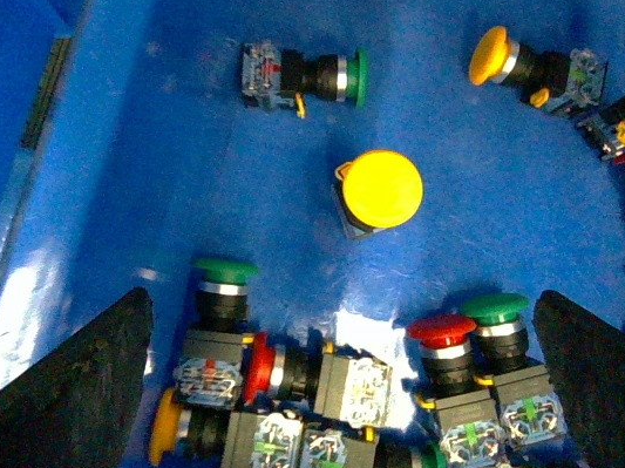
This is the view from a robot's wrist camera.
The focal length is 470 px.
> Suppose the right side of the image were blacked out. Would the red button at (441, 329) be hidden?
Yes
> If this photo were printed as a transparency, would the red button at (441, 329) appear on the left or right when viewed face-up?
Right
